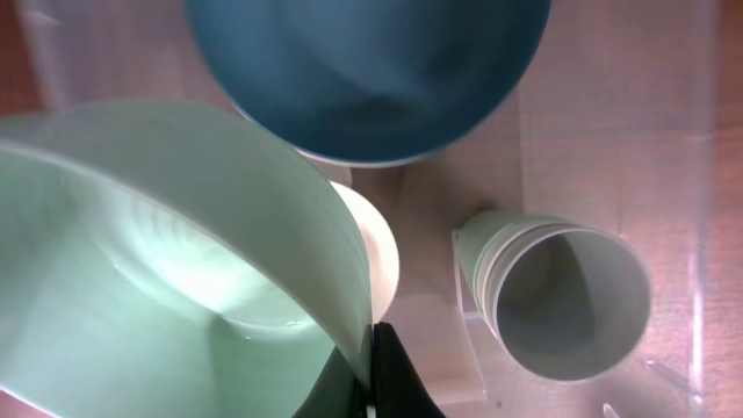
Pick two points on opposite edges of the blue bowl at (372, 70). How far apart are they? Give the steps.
True size ≈ 16.7 cm
Edges: (219, 83), (517, 83)
Size in pixels = 517 − 219 = 298 px
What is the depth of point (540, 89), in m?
0.284
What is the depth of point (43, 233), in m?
0.114
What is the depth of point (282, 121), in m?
0.228
